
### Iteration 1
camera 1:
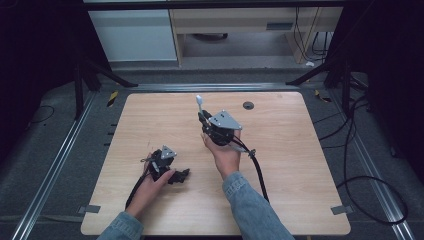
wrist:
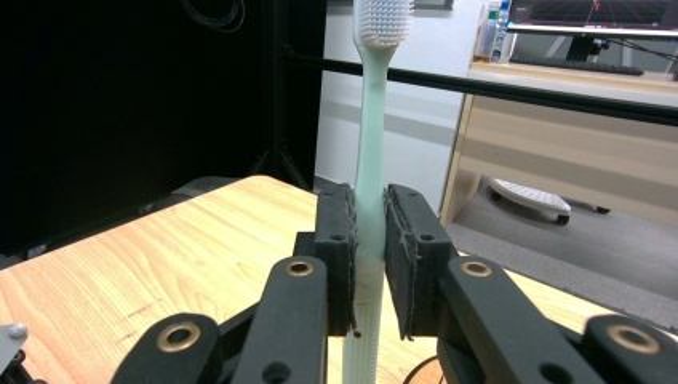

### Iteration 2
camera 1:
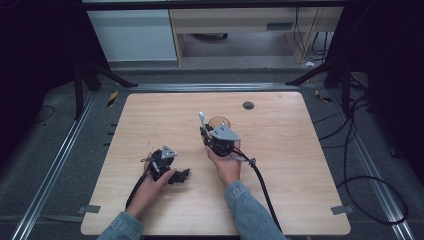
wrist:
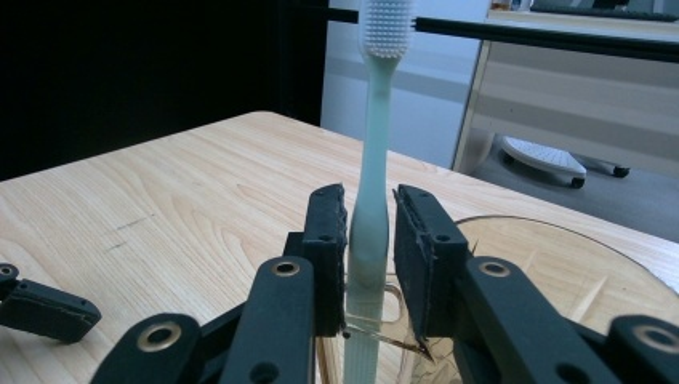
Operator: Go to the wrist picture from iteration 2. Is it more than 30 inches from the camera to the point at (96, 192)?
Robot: No
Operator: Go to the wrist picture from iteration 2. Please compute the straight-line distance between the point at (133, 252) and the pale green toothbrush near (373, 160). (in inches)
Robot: 9.1 inches
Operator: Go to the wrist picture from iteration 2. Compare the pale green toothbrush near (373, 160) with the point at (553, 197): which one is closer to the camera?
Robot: The pale green toothbrush near (373, 160)
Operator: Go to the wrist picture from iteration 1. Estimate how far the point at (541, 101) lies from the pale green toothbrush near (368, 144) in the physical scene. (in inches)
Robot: 41.0 inches
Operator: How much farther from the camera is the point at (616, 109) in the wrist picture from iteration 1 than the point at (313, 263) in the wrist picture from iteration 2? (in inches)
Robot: 30.8 inches
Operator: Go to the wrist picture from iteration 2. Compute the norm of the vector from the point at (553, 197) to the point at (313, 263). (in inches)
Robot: 73.9 inches
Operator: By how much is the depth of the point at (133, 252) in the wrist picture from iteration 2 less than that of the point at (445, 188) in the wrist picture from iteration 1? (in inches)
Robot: 51.0 inches
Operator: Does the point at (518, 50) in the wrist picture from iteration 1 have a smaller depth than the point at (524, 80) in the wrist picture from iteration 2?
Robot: No
